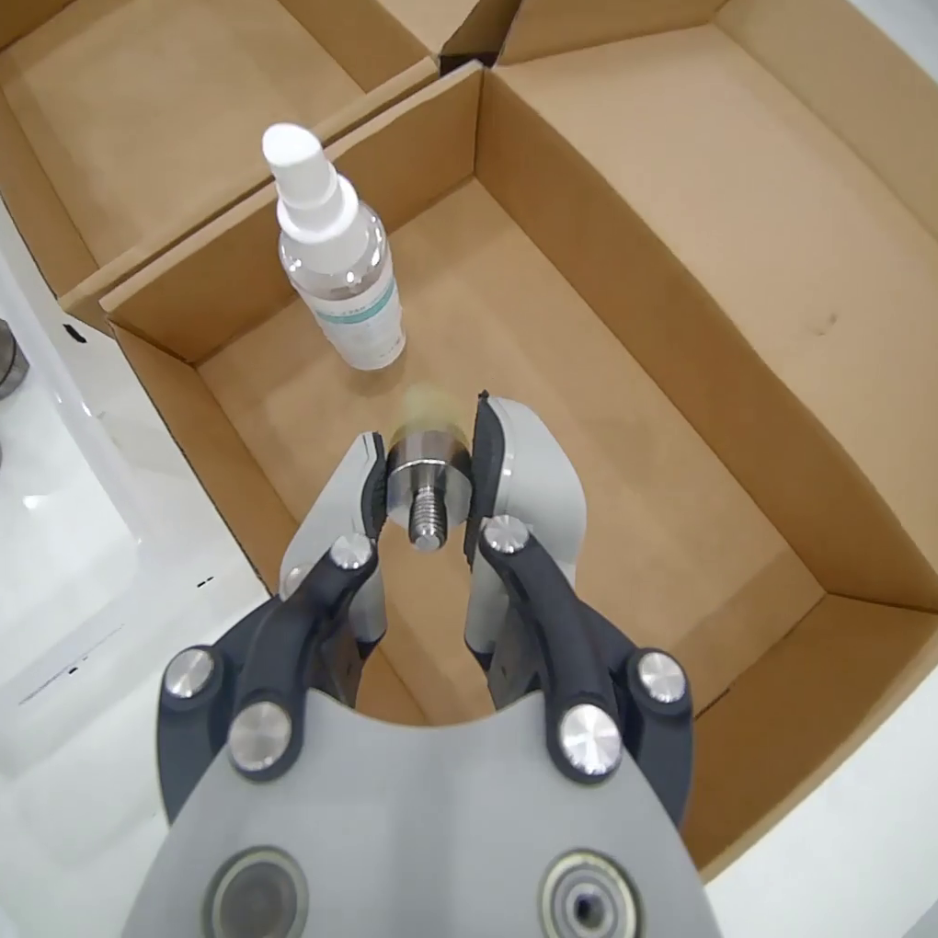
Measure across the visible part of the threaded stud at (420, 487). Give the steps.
True size ≈ 2.2 cm
Edge pixels: (386, 487), (471, 487)
Size in pixels = 471 - 386 = 85 px
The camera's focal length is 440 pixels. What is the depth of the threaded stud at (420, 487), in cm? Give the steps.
Distance from the camera = focal length * true size / size in pixels = 440 * 2.2 / 85 = 11.4 cm
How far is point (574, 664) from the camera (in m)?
0.065
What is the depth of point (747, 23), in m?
0.257
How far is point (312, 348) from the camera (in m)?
0.247
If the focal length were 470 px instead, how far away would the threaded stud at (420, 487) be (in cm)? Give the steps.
Distance from the camera = focal length * true size / size in pixels = 470 * 2.2 / 85 = 12.2 cm
